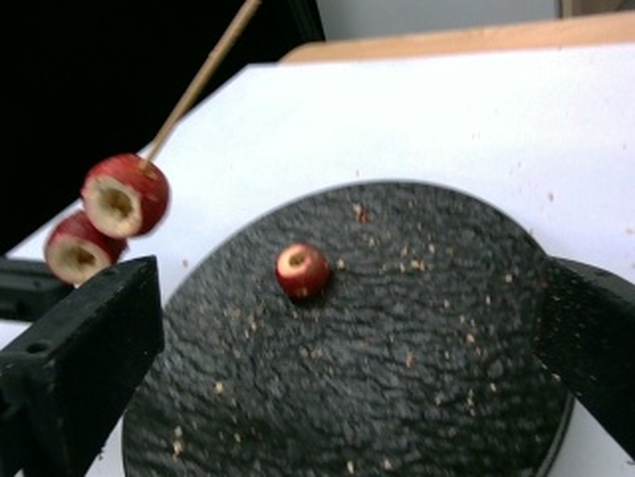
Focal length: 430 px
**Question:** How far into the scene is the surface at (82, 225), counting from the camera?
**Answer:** 6.6 inches

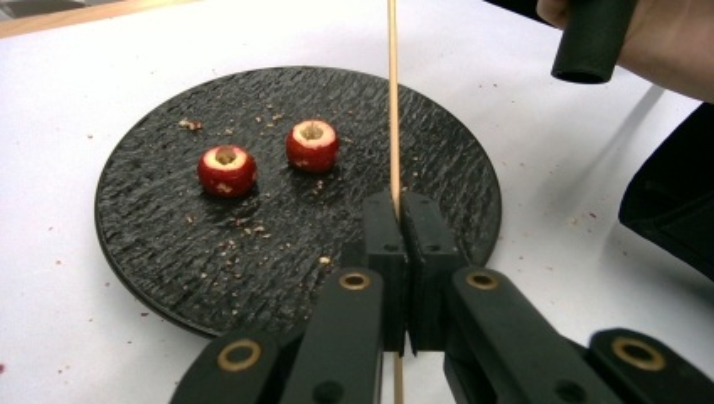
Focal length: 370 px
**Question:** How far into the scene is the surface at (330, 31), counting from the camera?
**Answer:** 14.7 inches

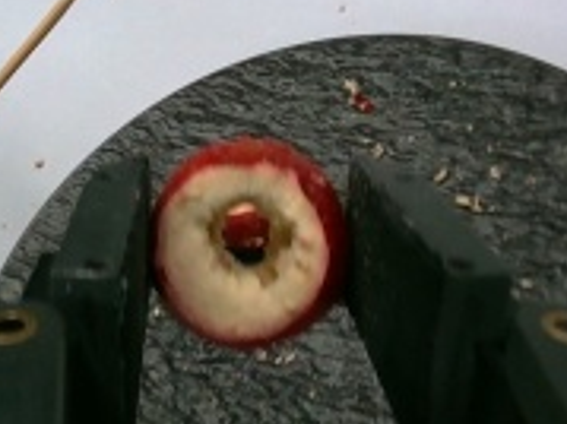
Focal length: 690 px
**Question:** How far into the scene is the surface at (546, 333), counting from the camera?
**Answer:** 2.8 inches

